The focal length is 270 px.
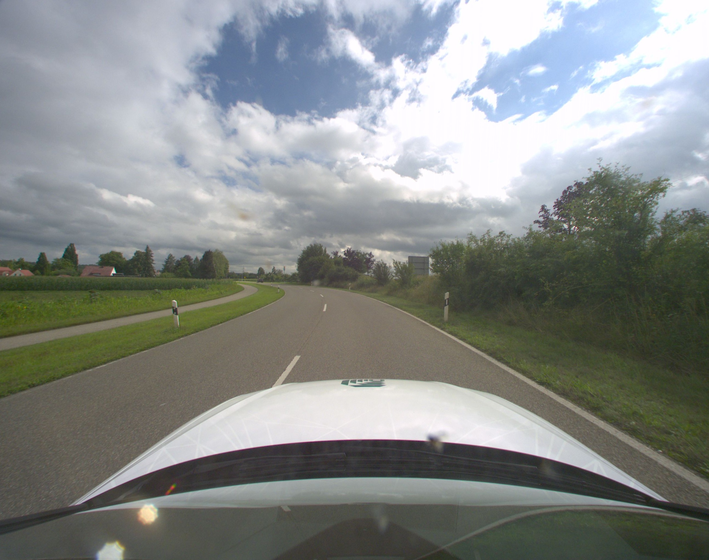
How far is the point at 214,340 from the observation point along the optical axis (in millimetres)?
7242

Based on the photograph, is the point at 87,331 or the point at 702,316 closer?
the point at 702,316

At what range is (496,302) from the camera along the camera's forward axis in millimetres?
10116

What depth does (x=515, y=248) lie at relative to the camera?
10.2 metres

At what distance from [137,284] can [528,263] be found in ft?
204

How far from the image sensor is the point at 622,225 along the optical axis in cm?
688

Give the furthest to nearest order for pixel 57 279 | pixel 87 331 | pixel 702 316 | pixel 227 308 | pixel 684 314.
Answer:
pixel 57 279
pixel 227 308
pixel 87 331
pixel 684 314
pixel 702 316

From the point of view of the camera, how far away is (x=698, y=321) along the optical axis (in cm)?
440

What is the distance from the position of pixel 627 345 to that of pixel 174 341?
1062cm

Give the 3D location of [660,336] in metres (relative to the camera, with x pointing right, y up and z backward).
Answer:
(5.32, -1.01, -4.70)

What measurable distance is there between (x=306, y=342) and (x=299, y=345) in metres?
0.28

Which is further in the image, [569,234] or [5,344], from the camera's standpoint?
[5,344]

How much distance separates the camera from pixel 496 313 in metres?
9.62

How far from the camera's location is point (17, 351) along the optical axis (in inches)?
257

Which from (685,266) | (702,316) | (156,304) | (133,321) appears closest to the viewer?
(702,316)

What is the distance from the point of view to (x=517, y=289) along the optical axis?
382 inches

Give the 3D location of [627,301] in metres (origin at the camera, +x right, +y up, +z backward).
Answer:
(6.60, -0.56, -6.52)

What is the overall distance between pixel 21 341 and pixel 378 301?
15400 mm

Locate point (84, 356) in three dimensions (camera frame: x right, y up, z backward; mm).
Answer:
(-6064, -1692, -5847)

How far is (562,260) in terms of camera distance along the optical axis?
7884mm

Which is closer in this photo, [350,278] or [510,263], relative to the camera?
[510,263]

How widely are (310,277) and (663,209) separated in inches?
2676

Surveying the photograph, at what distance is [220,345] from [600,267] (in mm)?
9819
